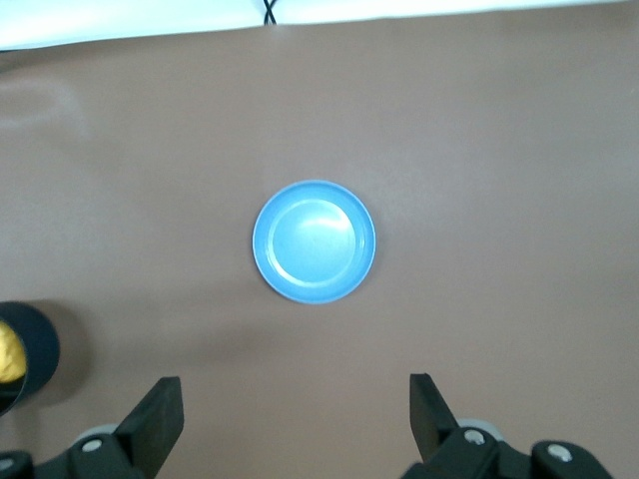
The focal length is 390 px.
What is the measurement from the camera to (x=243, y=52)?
63.4 cm

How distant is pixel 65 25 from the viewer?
0.616m

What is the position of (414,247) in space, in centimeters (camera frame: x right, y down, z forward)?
(15.7, 1.2, 65.1)

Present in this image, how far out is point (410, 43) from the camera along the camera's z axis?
64.6cm

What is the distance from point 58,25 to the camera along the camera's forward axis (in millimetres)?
615

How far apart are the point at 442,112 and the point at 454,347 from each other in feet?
1.312

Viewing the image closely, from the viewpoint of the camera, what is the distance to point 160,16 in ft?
2.041

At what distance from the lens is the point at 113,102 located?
2.057 feet

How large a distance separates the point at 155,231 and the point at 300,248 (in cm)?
24.0

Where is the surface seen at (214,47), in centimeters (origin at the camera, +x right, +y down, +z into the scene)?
(-17.7, -32.0, 63.2)

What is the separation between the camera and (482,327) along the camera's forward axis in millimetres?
657

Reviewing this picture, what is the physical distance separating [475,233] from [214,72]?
51.3 cm

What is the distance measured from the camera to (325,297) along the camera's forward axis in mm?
627

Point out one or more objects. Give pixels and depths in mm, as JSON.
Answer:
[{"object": "pot", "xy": [40, 352], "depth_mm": 582}]

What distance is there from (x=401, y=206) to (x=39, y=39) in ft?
2.123
